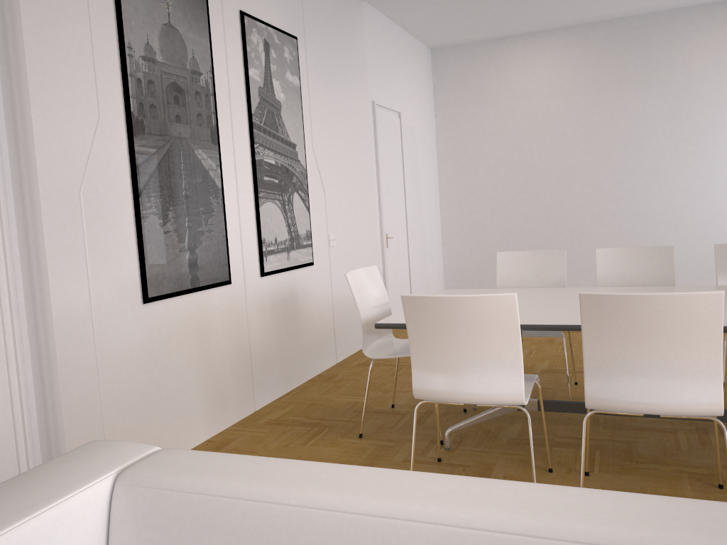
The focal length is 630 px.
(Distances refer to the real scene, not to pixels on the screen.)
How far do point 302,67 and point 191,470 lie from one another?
4315 mm

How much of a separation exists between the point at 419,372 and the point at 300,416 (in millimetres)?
1562

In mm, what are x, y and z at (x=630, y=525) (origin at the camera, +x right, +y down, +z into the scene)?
(340, 340, 803)

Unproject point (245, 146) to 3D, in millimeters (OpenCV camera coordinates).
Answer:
(-785, -749, 4178)

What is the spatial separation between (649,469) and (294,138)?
3.22m

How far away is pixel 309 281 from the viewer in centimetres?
496

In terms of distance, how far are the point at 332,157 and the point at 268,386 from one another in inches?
82.8

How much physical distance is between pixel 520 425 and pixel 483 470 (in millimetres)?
664

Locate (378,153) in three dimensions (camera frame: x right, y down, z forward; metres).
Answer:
(0.17, -1.15, 6.82)

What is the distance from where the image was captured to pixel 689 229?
7.90 meters

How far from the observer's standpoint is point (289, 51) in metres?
4.74

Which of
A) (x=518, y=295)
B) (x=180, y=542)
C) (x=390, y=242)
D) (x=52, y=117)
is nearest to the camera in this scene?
(x=180, y=542)

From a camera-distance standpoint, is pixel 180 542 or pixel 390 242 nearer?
pixel 180 542

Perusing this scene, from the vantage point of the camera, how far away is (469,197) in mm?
8926

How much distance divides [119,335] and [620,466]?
8.16ft

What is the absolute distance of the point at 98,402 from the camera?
296 centimetres

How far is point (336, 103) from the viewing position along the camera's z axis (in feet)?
18.1

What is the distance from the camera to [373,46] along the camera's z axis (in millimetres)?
6871

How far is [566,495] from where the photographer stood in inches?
35.2

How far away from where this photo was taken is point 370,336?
372 cm

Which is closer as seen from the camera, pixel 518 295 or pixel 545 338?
pixel 518 295

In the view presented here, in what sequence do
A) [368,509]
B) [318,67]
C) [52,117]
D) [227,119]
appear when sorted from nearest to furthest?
[368,509] < [52,117] < [227,119] < [318,67]

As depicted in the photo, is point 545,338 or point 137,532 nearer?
point 137,532
